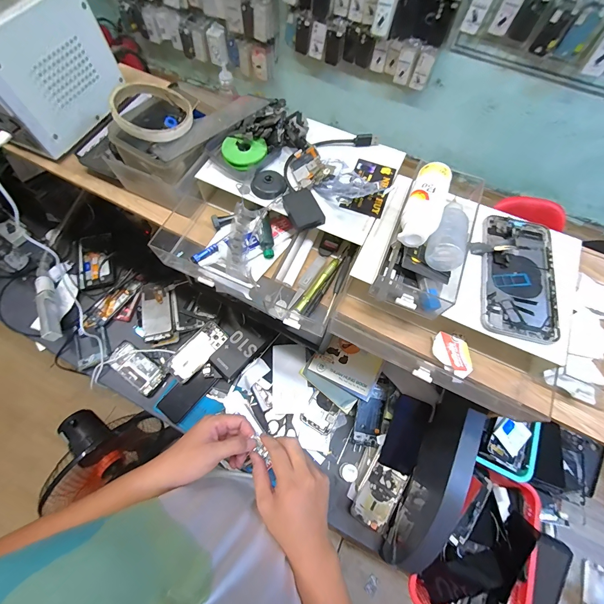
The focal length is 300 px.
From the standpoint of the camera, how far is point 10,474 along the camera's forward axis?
1294 millimetres

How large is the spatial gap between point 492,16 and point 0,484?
9.695 feet

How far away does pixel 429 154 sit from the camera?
200.9cm

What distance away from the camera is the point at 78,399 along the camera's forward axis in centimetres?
146.0

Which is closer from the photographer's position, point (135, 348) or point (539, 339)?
point (539, 339)

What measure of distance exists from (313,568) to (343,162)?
50.3 centimetres

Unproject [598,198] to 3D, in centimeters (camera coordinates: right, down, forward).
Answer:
(176.8, -61.8, 179.0)

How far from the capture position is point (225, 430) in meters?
0.447

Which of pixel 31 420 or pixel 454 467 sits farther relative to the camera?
pixel 31 420

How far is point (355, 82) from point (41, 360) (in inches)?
90.49

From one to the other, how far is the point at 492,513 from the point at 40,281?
46.71 inches

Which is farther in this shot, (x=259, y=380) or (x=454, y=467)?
(x=259, y=380)

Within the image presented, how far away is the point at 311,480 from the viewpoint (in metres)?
0.390

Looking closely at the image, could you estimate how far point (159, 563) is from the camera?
0.253 meters

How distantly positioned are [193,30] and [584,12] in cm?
197.2

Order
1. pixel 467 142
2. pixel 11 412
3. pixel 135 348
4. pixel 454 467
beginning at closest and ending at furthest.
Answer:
pixel 454 467
pixel 135 348
pixel 11 412
pixel 467 142

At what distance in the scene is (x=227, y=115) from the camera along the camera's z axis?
16.16 inches

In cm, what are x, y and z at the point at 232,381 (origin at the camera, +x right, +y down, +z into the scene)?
(-17.0, 19.6, 73.9)

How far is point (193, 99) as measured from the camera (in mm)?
393

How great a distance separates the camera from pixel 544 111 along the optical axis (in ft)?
5.166

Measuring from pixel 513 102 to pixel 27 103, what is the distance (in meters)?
2.083

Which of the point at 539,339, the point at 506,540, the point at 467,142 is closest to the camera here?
the point at 539,339

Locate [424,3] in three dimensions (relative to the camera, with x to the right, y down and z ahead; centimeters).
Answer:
(56.1, -136.9, 138.0)
